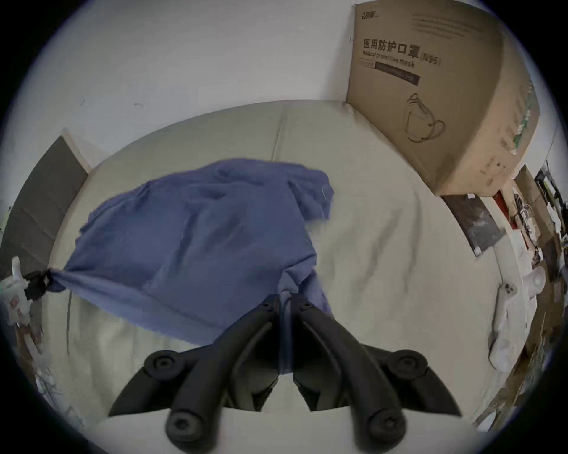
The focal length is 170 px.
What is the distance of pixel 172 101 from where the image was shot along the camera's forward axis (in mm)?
473

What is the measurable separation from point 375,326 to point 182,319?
24.6cm

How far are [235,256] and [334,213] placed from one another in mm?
160

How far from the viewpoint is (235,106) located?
0.577 meters

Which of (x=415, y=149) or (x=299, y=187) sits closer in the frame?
(x=299, y=187)

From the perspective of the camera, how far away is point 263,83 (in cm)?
51.0

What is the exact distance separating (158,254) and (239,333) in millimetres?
241

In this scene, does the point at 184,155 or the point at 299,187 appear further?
the point at 184,155

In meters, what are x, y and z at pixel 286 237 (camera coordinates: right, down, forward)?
(0.003, 0.014, 0.226)

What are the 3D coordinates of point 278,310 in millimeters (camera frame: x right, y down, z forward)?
(-3, 47, 87)

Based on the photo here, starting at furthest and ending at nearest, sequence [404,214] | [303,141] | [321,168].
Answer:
[303,141], [321,168], [404,214]

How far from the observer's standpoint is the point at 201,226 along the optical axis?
0.790 ft

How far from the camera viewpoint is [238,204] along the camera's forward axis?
260 millimetres

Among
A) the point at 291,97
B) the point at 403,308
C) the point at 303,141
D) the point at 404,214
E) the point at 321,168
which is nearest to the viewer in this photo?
the point at 403,308

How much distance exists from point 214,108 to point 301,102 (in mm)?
368

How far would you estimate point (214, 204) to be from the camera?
263mm

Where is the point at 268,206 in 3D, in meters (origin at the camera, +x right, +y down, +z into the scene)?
(-0.024, -0.032, 0.253)

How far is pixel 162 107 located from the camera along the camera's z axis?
47.6cm

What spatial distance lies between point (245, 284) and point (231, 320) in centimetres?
4.9

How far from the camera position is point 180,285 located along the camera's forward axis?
0.197 meters

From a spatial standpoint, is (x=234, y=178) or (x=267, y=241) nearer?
(x=267, y=241)

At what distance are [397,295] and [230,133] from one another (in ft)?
1.703

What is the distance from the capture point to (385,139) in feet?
1.294
